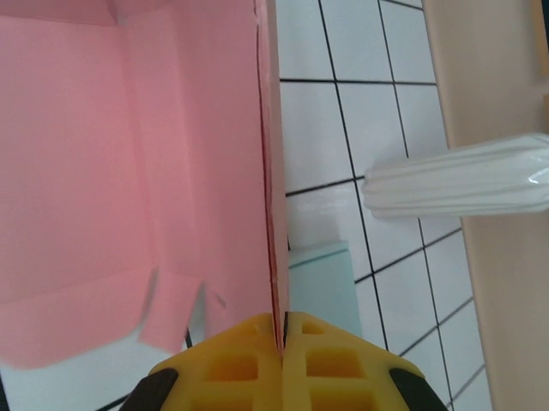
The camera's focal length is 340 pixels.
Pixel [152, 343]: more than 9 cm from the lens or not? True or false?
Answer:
True
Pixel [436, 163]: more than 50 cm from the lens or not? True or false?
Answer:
False
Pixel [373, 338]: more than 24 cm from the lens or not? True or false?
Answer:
True
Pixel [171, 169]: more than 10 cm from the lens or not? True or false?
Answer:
True
